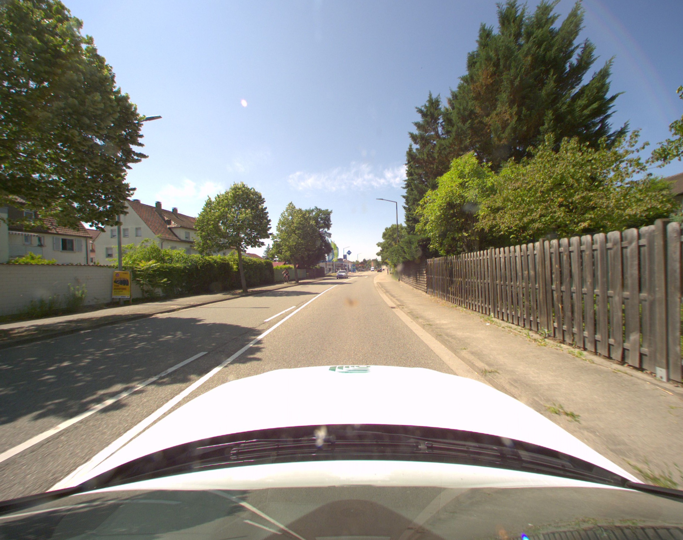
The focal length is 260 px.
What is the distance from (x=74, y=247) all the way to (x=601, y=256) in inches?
1640

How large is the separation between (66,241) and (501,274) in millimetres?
43403

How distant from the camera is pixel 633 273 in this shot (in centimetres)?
337

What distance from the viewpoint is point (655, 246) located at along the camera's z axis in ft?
10.2

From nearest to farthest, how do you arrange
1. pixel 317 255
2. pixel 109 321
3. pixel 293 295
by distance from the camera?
1. pixel 109 321
2. pixel 293 295
3. pixel 317 255

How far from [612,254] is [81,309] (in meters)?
15.9

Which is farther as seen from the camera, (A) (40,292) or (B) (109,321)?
(A) (40,292)

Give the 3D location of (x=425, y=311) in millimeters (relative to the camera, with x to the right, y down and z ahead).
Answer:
(2613, 1391, 8447)

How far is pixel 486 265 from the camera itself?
719 centimetres

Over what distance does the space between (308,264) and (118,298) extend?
30561mm

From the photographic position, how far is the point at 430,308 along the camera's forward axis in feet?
29.4

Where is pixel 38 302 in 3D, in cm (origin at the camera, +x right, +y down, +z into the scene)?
(-1102, 121, 914)

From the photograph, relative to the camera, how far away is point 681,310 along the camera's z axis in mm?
2849

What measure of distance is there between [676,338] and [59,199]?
1524 cm

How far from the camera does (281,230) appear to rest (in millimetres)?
30075

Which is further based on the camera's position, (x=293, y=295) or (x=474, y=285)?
(x=293, y=295)

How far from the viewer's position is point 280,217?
96.9 feet

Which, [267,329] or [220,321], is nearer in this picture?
[267,329]

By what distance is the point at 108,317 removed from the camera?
26.0 ft

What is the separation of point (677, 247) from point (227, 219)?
702 inches

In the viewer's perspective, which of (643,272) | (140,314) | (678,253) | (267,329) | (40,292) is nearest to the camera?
(678,253)

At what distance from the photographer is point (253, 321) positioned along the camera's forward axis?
7.29 metres

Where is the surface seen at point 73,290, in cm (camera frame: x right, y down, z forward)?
(-1121, 89, 1051)
